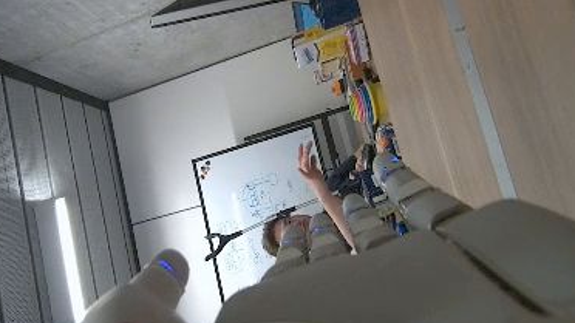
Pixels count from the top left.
camera to the spot at pixel <180, 231> distance pls
Measure in m. Leave out the unit.
=> 2.33
Estimate the distance between the camera and the spot at pixel <229, 78>. Measure in m. Leave out the unit.
=> 2.44
What distance is the spot at pixel <413, 44> from the camera at in m? Leave out the unit.
=> 0.36
I'd like to know the distance between the spot at pixel <27, 39> and the spot at pixel <413, 44>. Measure in m. Leave out the unit.
=> 1.91
What is the depth value of the spot at pixel <98, 48> in m? Leave out the unit.
=> 1.84
Give the depth of the spot at pixel <62, 84> relative to the camera. Measure in m. Leave out the unit.
=> 2.06
Which is farther from the spot the photo was taken from, the spot at pixel <27, 39> or the spot at pixel <181, 189>?
=> spot at pixel <181, 189>
